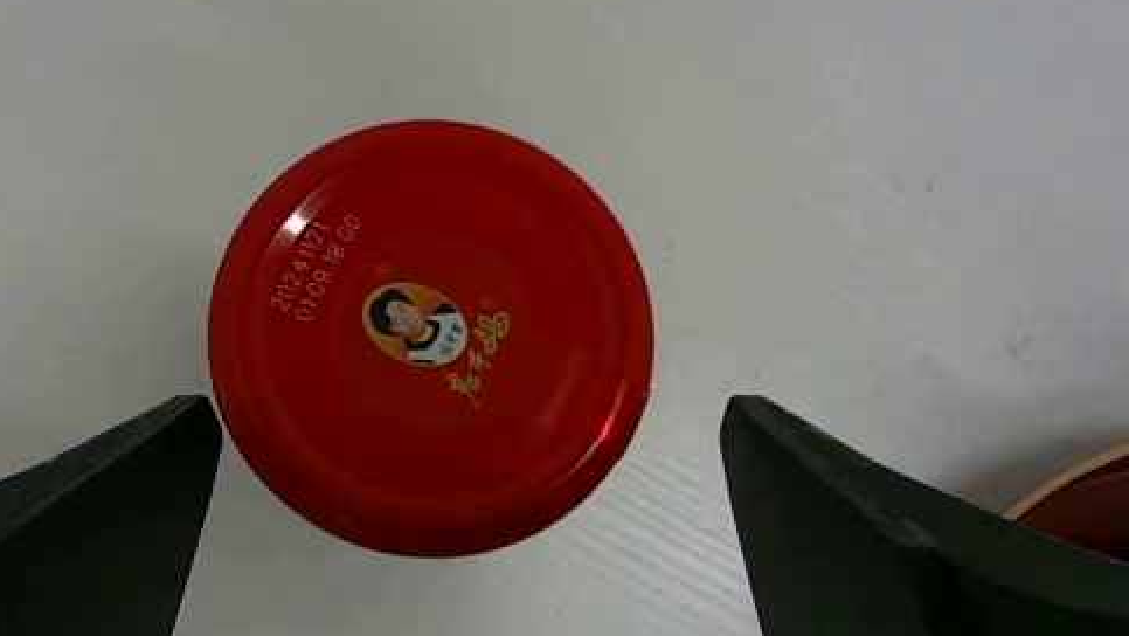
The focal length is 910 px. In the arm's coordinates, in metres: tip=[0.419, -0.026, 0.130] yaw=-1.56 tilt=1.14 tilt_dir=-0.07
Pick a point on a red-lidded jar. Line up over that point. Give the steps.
Red-lidded jar: at (431, 335)
Where the gripper would land: (465, 418)
Gap right in the image ≈ -0.008 m
Gap up in the image ≈ 0.009 m
Image right, in the arm's axes = (cos(yaw), sin(yaw)) = (cos(-1.56), sin(-1.56)) = (0.011, -1.000)
Image up, in the arm's axes = (-sin(yaw), cos(yaw)) = (1.000, 0.011)
Move = gap right × image right + gap up × image up = -0.008 × (0.011, -1.000) + 0.009 × (1.000, 0.011) = (0.009, 0.008) m
Target = tip + move = (0.419, -0.026) + (0.009, 0.008) = (0.428, -0.018) m
Distance to move = √(0.009² + 0.008²) = 0.012 m
Lined up to begin with (within 0.02 m)? 0.012 < 0.02, so yes
